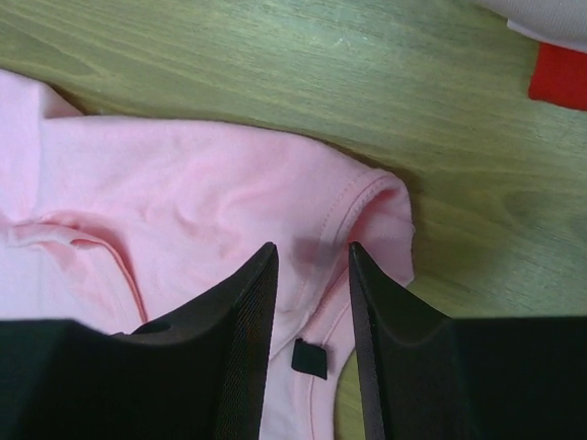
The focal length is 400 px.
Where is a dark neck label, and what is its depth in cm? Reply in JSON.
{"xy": [309, 360], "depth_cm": 19.0}
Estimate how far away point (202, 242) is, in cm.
20.2
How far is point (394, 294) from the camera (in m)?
0.095
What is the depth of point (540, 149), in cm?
13.5
